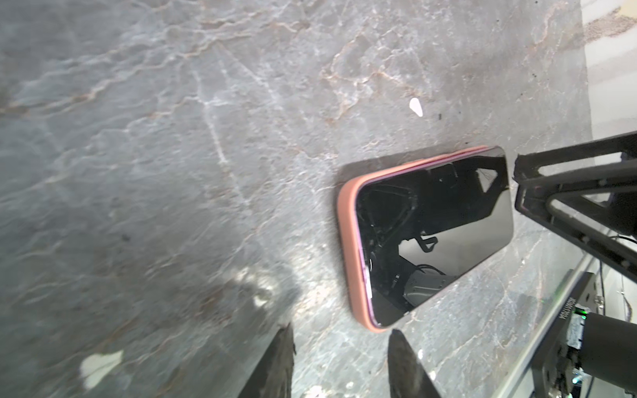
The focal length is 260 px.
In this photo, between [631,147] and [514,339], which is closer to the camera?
[631,147]

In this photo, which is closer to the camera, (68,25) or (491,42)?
(68,25)

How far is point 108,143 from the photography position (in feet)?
0.289

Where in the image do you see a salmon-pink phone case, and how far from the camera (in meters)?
[347, 243], 0.126 meters

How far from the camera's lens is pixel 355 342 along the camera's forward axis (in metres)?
0.138

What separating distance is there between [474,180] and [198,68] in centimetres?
16.8

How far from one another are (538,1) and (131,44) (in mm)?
386

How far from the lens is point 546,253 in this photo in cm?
27.3

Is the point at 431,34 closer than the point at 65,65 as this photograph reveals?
No

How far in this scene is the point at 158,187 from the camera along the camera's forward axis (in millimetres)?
95

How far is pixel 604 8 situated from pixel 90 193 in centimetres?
68.7

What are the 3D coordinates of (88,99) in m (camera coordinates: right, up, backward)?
(-0.069, 0.028, -0.085)

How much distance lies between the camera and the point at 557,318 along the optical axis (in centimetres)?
27.8

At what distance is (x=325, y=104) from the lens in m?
0.127

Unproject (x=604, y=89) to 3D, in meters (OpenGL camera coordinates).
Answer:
(0.500, 0.179, -0.410)

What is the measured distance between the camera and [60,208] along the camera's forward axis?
83 mm

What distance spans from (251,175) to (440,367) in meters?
0.171

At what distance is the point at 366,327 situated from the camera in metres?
0.129
